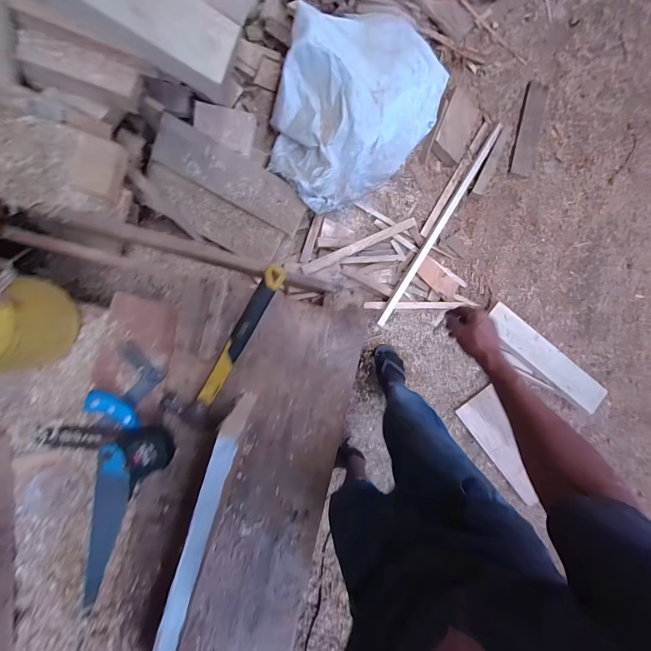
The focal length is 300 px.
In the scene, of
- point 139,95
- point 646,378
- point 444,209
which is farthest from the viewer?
point 646,378

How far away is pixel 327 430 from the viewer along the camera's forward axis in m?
0.616

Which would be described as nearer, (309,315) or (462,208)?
(309,315)

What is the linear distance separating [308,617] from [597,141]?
2.220 metres

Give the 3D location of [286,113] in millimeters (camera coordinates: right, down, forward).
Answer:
(-109, -595, 856)

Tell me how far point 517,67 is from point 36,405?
196.0 centimetres

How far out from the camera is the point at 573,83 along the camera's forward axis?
1.299m

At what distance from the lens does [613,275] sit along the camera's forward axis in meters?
1.365

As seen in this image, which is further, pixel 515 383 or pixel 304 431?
pixel 304 431

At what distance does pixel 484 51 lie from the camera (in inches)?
49.79

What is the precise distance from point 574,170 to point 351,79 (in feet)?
3.783

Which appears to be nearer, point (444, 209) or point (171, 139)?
point (171, 139)

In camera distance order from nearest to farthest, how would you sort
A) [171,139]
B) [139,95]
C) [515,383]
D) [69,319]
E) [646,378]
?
[515,383]
[69,319]
[139,95]
[171,139]
[646,378]

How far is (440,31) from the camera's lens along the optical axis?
1.222 metres

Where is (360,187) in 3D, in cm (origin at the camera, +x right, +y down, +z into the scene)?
(11.5, -45.7, 100.8)

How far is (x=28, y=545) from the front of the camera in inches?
20.54

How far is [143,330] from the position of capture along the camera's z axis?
22.93 inches

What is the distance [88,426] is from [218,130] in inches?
33.12

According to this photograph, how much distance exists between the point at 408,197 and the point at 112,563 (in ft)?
4.518

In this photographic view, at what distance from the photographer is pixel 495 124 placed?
1311mm

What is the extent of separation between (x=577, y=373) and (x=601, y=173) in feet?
2.888

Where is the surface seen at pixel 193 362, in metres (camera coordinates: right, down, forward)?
(-0.252, 0.070, 0.580)

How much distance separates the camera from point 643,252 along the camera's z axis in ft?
4.479
